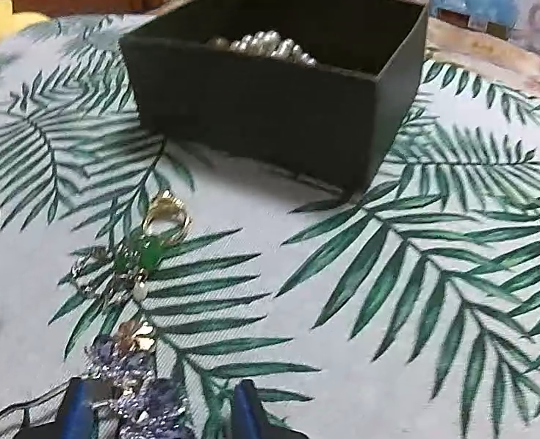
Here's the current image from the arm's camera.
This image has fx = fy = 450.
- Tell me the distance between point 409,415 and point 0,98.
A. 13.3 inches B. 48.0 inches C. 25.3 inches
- A
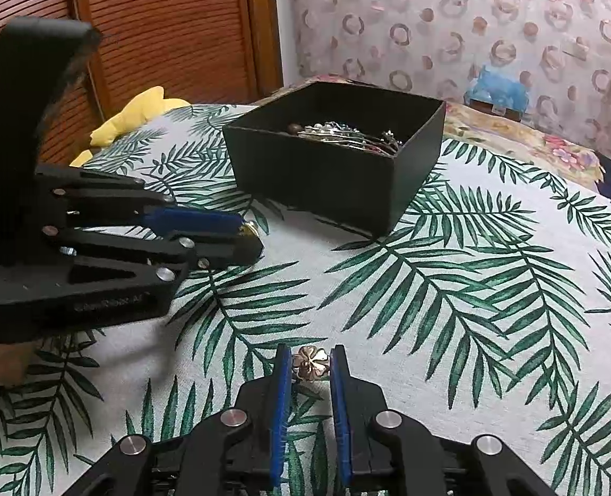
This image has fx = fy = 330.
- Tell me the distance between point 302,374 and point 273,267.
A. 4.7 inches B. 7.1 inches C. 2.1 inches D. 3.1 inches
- D
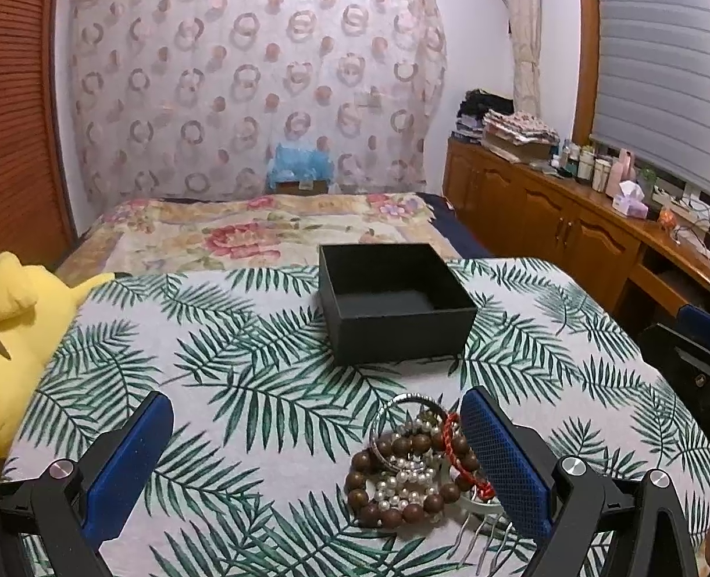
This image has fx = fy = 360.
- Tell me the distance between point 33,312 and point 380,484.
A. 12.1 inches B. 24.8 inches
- B
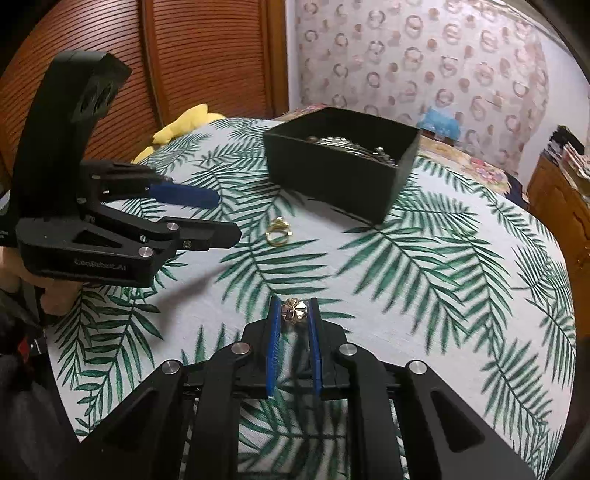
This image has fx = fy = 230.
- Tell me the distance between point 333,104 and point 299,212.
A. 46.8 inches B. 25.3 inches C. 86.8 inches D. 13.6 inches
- C
